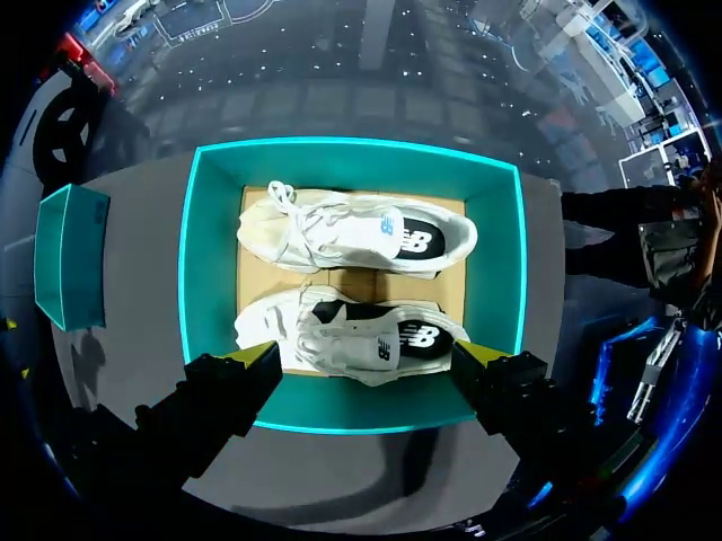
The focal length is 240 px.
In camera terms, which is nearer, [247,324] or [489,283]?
[247,324]

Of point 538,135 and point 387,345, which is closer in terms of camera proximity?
point 387,345

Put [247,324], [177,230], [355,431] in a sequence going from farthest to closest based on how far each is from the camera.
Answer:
1. [177,230]
2. [247,324]
3. [355,431]

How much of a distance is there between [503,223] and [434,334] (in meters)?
0.160

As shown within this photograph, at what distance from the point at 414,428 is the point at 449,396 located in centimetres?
8.1

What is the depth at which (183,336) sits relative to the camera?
0.614 ft

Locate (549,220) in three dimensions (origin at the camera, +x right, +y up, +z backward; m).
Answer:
(0.391, 0.083, -0.395)

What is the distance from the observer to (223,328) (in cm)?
27.4

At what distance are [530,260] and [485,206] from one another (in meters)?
0.187

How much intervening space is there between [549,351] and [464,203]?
14.94 inches

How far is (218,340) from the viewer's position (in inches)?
10.08

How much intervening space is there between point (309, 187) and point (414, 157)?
0.168 meters

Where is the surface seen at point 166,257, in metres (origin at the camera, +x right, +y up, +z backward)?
(-0.355, 0.004, -0.317)

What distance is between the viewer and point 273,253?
0.862ft

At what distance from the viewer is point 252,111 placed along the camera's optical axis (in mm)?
355

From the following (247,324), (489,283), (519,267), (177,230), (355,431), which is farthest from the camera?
(177,230)

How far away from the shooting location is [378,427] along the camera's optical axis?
201 mm

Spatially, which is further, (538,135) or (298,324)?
(538,135)

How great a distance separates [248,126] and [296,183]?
0.187 meters

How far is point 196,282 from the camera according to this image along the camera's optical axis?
21.6 cm

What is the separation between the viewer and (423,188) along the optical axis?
0.326 meters

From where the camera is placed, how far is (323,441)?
0.326 metres

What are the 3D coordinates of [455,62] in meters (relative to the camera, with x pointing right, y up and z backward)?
(0.445, 0.987, -0.833)
